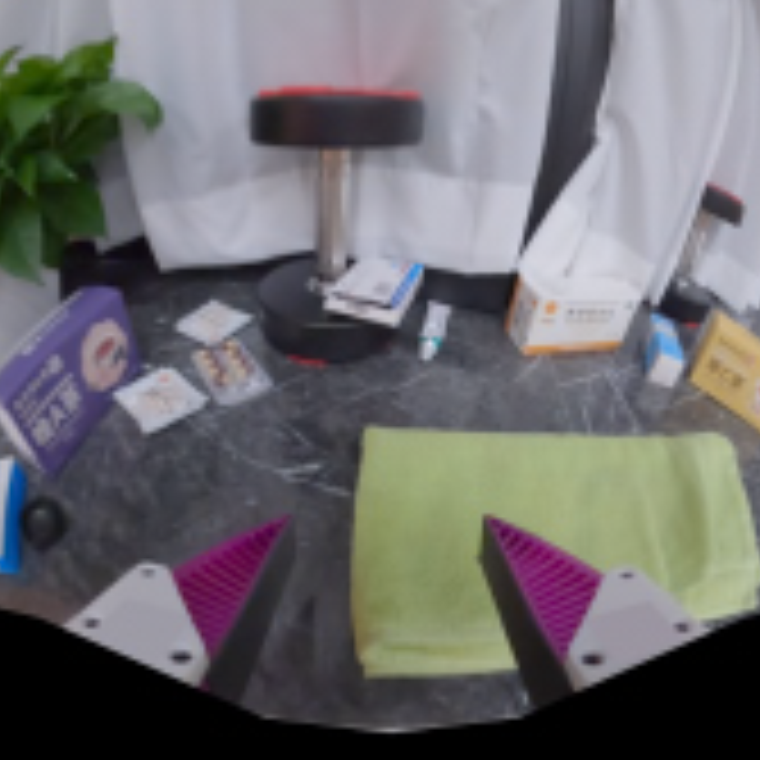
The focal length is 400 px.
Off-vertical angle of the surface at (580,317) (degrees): 4
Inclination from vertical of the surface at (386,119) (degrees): 4
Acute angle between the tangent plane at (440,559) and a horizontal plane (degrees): 6
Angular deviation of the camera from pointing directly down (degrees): 49
